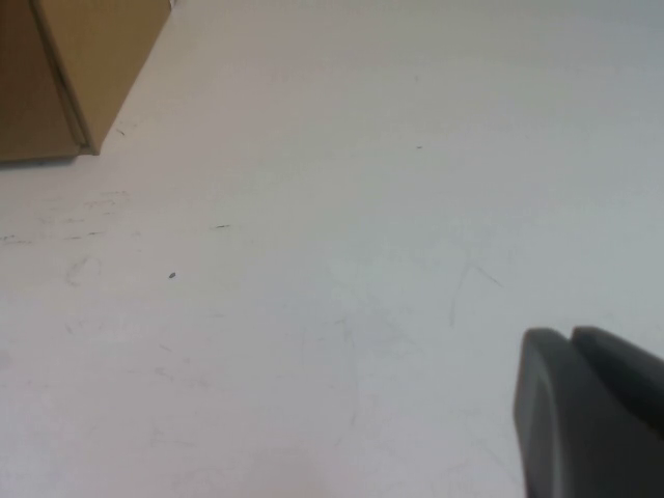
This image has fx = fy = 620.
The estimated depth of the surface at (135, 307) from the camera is 327 mm.
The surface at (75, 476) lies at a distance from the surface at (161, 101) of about 340 mm.
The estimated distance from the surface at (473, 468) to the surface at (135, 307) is 186 mm.
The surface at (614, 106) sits 437 mm from the camera.
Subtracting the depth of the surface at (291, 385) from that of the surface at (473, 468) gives -38 mm.
